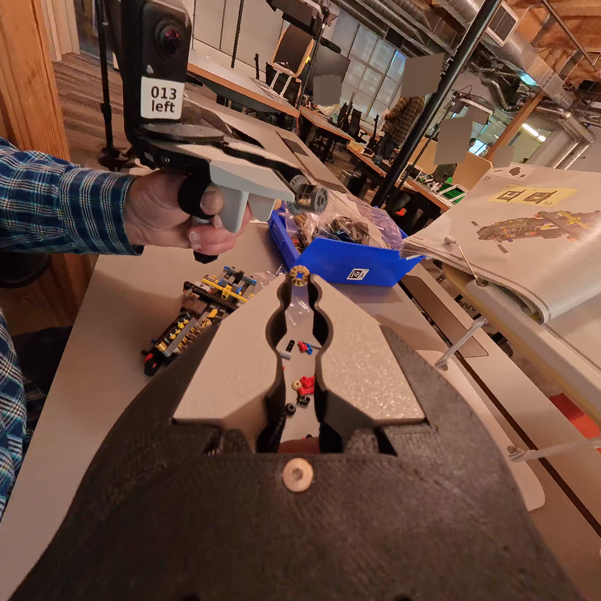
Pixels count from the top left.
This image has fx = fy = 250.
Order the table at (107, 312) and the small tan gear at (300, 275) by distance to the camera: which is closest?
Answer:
the small tan gear
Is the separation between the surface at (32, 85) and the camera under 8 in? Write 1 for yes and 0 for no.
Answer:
0
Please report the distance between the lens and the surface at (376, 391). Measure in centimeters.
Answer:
7 cm
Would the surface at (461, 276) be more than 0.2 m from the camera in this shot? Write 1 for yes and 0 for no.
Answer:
1
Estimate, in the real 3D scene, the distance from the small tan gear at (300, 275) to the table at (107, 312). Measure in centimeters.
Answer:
26 cm
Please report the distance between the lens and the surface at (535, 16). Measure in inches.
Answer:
174 in
